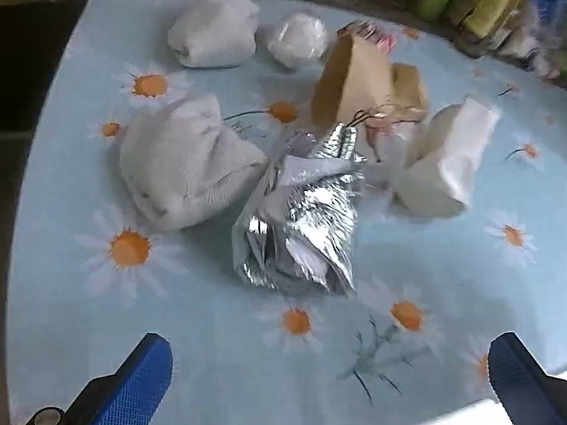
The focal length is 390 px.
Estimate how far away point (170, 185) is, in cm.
18.4
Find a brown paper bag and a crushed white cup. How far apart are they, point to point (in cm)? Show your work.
Brown paper bag: pixel (355, 82), depth: about 24.4 cm
Crushed white cup: pixel (450, 164), depth: about 25.0 cm
Difference in the image plane: about 8.3 cm
Depth difference = 25.0 - 24.4 = 0.6 cm
Distance = sqrt(difference in the image plane^2 + depth difference^2) = sqrt(8.3^2 + 0.6^2) = 8.3 cm
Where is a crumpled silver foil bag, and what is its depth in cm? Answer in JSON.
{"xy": [301, 218], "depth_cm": 18.3}
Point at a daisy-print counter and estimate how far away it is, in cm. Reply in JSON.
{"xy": [219, 364], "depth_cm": 19.0}
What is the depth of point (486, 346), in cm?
26.2
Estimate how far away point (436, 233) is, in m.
0.295
